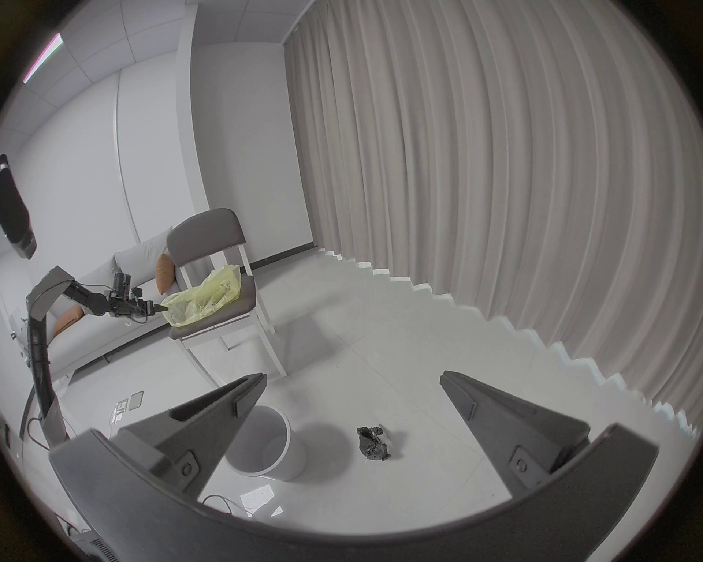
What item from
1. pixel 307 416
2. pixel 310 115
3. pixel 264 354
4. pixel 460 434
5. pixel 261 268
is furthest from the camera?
pixel 261 268

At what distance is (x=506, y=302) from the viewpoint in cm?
88.2

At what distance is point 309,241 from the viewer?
2.655m

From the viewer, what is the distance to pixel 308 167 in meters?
2.027

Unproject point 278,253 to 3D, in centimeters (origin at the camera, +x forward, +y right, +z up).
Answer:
(244.4, -97.4, 36.8)

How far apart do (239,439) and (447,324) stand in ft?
3.690

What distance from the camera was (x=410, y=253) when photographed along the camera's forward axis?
134.6 centimetres

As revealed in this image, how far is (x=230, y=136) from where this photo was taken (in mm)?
1619

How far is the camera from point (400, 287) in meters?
1.458

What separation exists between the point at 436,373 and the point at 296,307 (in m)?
1.048

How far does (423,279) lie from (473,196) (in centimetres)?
71.5

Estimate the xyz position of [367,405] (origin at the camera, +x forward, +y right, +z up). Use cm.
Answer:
(69.0, 6.9, -51.2)

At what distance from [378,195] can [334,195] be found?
1.864ft

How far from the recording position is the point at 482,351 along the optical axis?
0.809 meters

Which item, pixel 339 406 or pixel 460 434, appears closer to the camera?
pixel 460 434

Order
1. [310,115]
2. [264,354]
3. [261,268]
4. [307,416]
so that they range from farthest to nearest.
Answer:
[261,268] > [310,115] > [264,354] > [307,416]

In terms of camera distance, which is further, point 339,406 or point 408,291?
point 408,291

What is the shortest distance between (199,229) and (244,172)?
1595mm

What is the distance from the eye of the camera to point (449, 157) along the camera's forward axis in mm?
851

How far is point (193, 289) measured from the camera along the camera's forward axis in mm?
611

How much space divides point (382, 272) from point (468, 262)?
831 mm

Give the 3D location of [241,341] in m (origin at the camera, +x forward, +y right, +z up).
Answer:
(1.117, -0.724, -0.402)

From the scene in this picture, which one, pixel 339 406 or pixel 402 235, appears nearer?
pixel 339 406
